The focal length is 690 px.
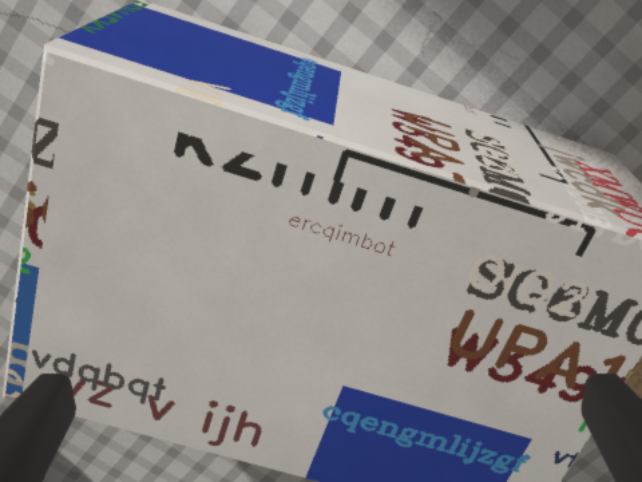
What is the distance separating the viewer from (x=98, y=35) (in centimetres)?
12.0

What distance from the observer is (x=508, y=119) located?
16.0 centimetres

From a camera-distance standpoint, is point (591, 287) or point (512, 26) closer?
point (591, 287)

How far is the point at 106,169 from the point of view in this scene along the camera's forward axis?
0.115 m

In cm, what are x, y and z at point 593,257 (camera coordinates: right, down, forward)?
(4.6, 0.3, 11.7)

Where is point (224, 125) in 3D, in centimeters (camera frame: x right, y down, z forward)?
(-1.5, -1.8, 11.0)

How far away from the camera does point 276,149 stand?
112 millimetres

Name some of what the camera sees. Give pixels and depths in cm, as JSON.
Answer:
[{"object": "box", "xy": [324, 261], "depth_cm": 12.0}]

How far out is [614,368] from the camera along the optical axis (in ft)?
0.417

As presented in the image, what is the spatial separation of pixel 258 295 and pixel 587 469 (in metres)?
0.136

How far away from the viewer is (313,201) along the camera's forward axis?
115 mm

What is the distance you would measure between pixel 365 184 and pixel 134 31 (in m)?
0.053

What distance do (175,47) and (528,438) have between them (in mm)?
101

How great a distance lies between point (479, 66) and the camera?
0.508ft

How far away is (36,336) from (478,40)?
110 millimetres

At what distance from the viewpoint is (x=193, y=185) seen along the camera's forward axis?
0.115 m

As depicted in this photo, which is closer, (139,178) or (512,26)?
(139,178)
